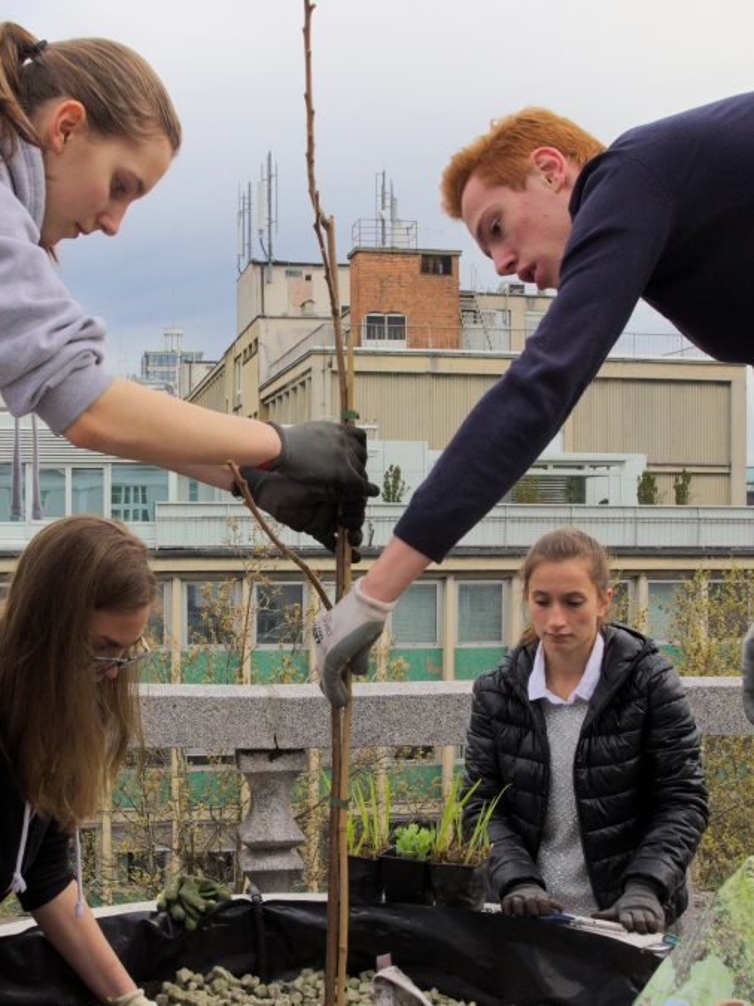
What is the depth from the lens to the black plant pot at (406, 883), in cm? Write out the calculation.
Opposite edges: (379, 878), (428, 878)
Actual size parallel to the image plane ≈ 10.3 cm
Size in the image = 428 − 379 = 49 px
Focal length ≈ 1160 px
Distance = focal length × actual size / size in the image = 1160 × 10.3 / 49 = 243.8 cm
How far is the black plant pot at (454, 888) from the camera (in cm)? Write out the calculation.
Opposite edges: (429, 885), (487, 885)
Actual size parallel to the image plane ≈ 12.3 cm
Size in the image = 487 − 429 = 58 px
Distance = focal length × actual size / size in the image = 1160 × 12.3 / 58 = 246.0 cm
